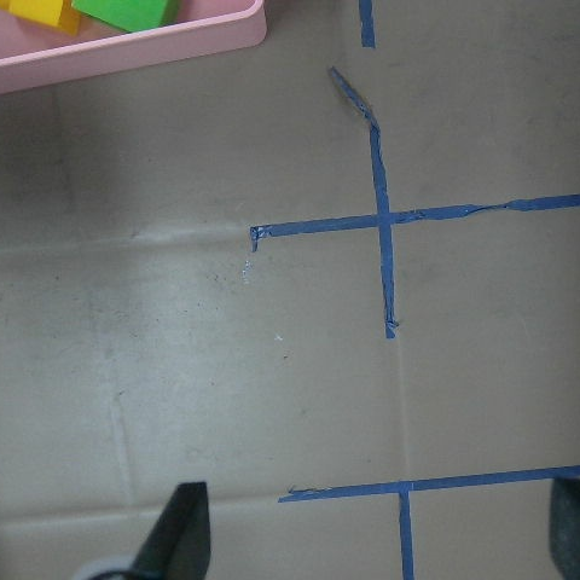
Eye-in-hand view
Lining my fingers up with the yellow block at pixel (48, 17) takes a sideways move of 223 mm to the left.
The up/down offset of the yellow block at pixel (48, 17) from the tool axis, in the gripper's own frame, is 229 mm up.
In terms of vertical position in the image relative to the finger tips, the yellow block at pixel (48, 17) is further up.
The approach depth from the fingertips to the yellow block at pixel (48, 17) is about 277 mm.
